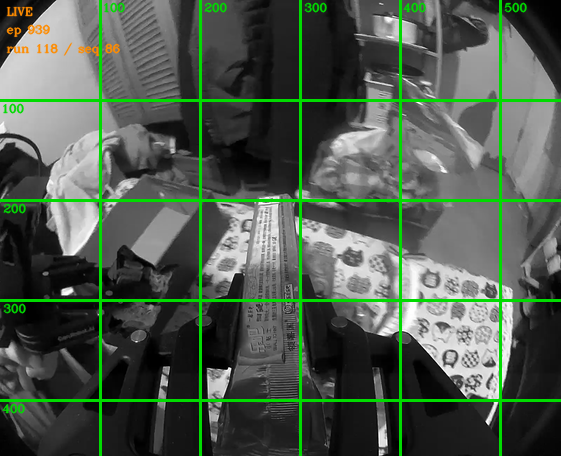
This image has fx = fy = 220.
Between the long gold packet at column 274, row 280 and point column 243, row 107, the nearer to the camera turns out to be the long gold packet at column 274, row 280.
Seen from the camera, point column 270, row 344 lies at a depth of 78 mm.
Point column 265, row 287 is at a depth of 103 mm.
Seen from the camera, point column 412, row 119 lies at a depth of 313 mm.
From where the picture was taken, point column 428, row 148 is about 320 mm away.
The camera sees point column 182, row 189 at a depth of 393 mm.
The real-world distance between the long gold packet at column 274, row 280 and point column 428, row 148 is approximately 414 mm.
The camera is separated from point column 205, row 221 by 368 mm.
